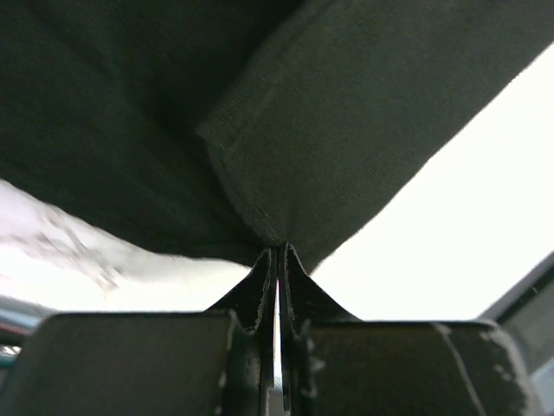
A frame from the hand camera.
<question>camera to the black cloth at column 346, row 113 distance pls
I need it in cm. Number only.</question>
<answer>13.7</answer>
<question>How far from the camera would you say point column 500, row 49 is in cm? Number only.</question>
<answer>14.5</answer>
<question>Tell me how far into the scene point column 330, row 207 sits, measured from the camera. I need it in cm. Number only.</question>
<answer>15.4</answer>
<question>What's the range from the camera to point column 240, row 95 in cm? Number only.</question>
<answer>12.2</answer>
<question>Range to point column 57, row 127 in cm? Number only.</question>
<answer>11.0</answer>
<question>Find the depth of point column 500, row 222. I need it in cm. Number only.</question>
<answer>21.4</answer>
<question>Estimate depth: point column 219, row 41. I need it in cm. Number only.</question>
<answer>11.2</answer>
